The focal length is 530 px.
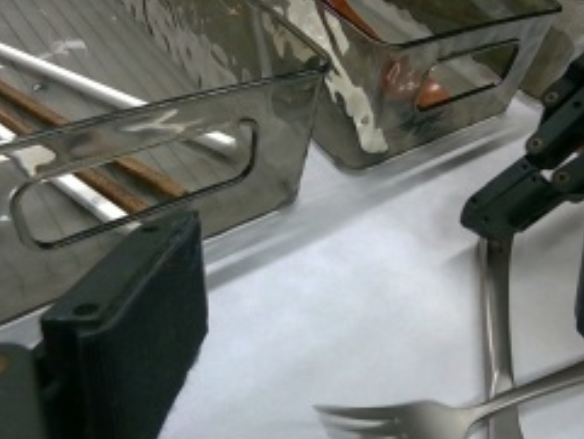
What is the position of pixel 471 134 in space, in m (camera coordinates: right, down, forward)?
(0.113, -0.054, 0.321)

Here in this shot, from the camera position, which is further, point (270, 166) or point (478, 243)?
point (478, 243)

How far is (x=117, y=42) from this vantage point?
326mm

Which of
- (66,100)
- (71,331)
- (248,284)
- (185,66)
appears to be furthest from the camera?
(185,66)

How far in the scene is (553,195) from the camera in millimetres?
210

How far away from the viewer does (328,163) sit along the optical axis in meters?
0.280

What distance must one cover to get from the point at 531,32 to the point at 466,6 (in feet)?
0.261

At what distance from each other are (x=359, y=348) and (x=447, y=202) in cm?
10.5

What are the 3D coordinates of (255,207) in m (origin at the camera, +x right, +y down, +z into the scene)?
(-0.015, -0.006, 0.237)

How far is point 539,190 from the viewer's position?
21.3cm

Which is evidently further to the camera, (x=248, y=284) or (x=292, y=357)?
(x=248, y=284)

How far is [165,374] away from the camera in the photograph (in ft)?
0.270

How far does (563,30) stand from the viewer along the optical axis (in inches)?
12.58

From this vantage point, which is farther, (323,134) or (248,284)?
(323,134)

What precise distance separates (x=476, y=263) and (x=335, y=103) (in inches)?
4.13

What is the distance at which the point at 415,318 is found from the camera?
0.220 meters

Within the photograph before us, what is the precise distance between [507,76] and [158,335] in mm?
290

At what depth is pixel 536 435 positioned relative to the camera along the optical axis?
191 millimetres

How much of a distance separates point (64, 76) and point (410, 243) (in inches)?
7.71

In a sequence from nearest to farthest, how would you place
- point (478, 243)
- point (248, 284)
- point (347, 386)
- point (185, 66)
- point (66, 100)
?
1. point (347, 386)
2. point (248, 284)
3. point (478, 243)
4. point (66, 100)
5. point (185, 66)

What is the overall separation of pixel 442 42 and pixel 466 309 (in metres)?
0.124

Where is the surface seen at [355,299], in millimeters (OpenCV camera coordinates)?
(27, 34, 223)

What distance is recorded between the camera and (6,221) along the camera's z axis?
0.164 meters
